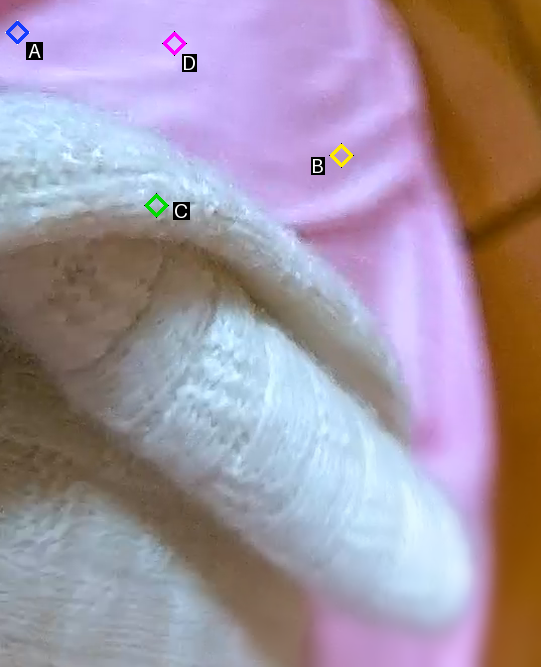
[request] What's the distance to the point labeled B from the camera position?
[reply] By my estimate, the point labeled B is 0.443 metres from the camera.
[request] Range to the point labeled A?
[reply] The depth at the point labeled A is 0.262 metres.
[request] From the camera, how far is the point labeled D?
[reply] The point labeled D has a depth from the camera of 0.352 metres.
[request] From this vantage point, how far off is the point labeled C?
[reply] The z-distance from the camera to the point labeled C is 0.107 metres.
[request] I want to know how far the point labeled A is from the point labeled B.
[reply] The distance of the point labeled A from the point labeled B is about 0.255 metres.
